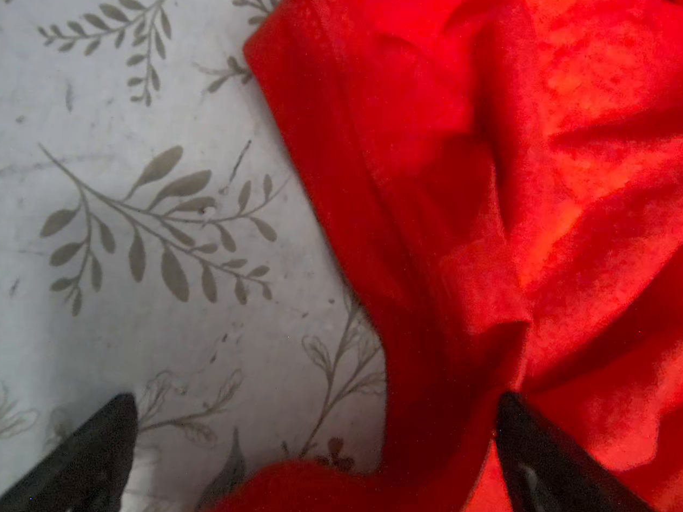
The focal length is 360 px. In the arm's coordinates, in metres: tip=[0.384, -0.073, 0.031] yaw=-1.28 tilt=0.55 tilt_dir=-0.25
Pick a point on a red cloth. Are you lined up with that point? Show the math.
Red cloth: pixel (552, 161)
Spot straight below the gripper: (293, 384)
Offset right in the image ≈ 0.089 m
Offset up in the image ≈ 0.065 m
Image right, in the arm's axes = (cos(yaw), sin(yaw)) = (cos(-1.28), sin(-1.28)) = (0.287, -0.958)
Image up, in the arm's axes = (-sin(yaw), cos(yaw)) = (0.958, 0.287)
Move = offset right × image right + offset up × image up = 0.089 × (0.287, -0.958) + 0.065 × (0.958, 0.287) = (0.088, -0.067) m
Goal = tip + move = (0.384, -0.073) + (0.088, -0.067) = (0.472, -0.140) m
Distance to move = √(0.088² + (-0.067)²) = 0.111 m
Lined up (within 0.02 m)? 0.111 ≥ 0.02, so no
